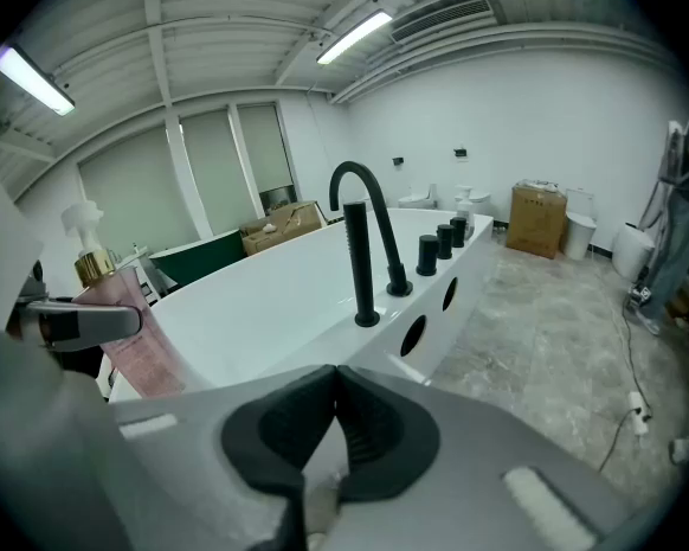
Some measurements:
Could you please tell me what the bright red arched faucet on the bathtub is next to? The arched faucet is actually black.
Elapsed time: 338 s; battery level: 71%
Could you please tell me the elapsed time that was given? 338 s
So how far away from us is the black arched faucet located at (393, 250) in this picture? Give it in m. Return JSON. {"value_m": 0.34}
Estimate the distance that separates the surface at (384, 121) and the black arched faucet located at (393, 250). Give it in m. Return JSON. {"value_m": 3.85}
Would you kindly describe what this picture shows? A wide-angle view over a gripper shows a white bathtub with black fittings in a white-walled room, with a pink pump bottle on the left and cardboard boxes and toilets in the background.
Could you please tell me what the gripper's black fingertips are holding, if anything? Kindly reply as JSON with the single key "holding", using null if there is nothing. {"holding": null}
